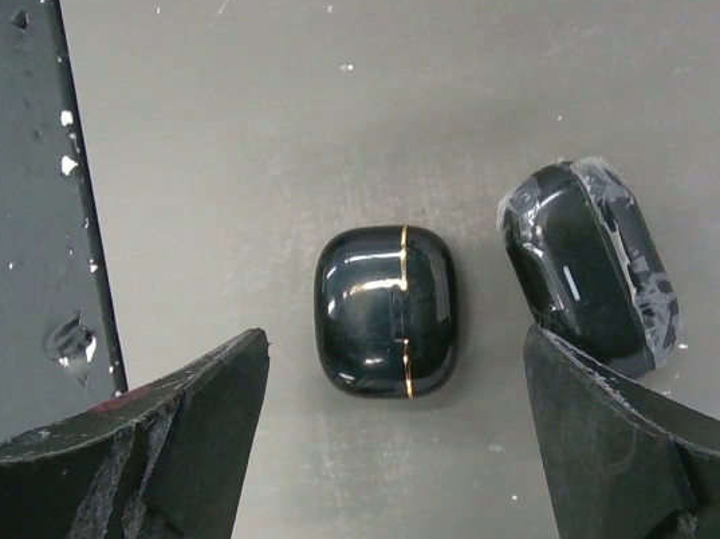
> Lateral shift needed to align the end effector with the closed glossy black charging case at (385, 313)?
3 mm to the left.
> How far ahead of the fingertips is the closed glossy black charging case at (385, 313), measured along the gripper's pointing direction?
10 mm.
